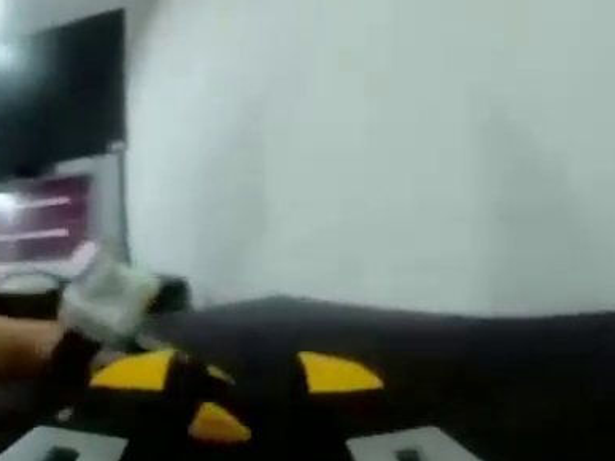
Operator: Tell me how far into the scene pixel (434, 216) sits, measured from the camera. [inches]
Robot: 21.8
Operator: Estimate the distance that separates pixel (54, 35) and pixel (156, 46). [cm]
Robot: 114.0
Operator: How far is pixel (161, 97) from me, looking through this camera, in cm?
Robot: 150.2
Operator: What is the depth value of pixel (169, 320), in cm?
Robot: 67.4
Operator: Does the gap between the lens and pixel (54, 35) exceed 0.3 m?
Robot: yes
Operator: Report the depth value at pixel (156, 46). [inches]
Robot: 59.8
